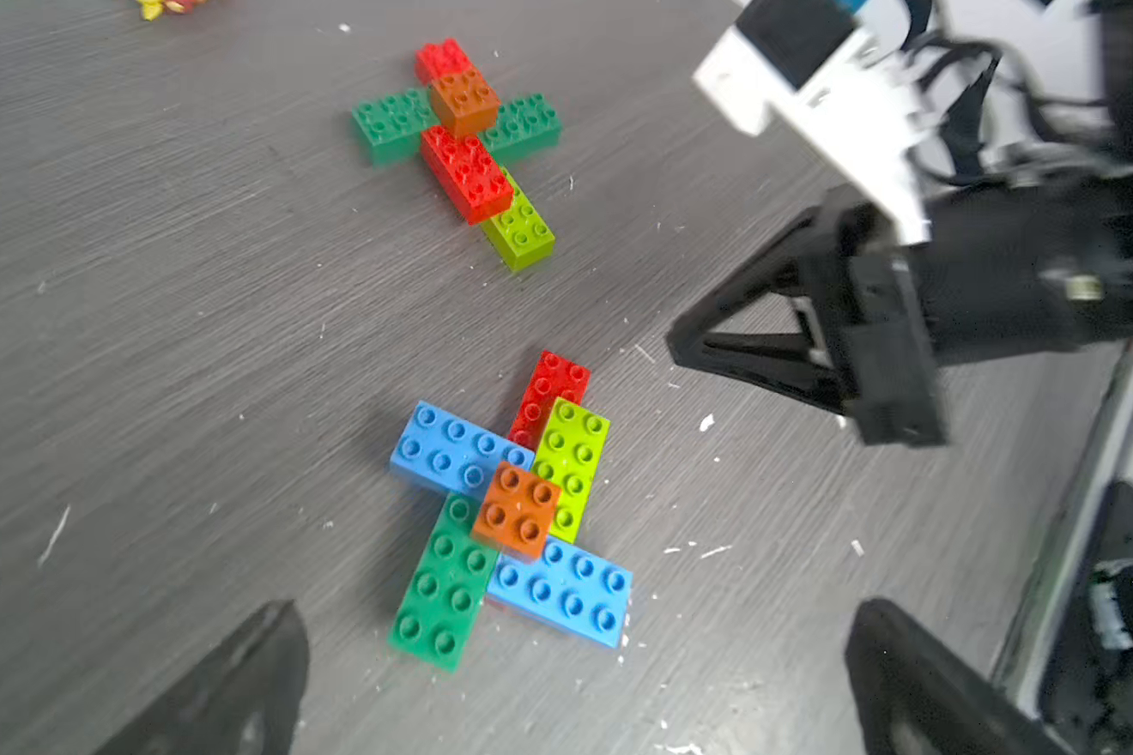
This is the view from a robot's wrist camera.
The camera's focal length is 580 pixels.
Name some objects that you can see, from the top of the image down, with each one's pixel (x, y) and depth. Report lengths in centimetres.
red toy brick: [433, 62]; 40.3 cm
orange toy brick: [463, 103]; 37.0 cm
lime green toy brick: [525, 125]; 40.5 cm
lime green toy brick: [391, 127]; 37.3 cm
red toy brick: [475, 184]; 36.4 cm
lime green toy brick: [519, 234]; 37.5 cm
red toy brick: [554, 377]; 33.5 cm
blue toy brick: [439, 450]; 27.9 cm
lime green toy brick: [568, 455]; 29.6 cm
orange toy brick: [517, 514]; 26.3 cm
blue toy brick: [572, 589]; 26.8 cm
lime green toy brick: [434, 621]; 25.4 cm

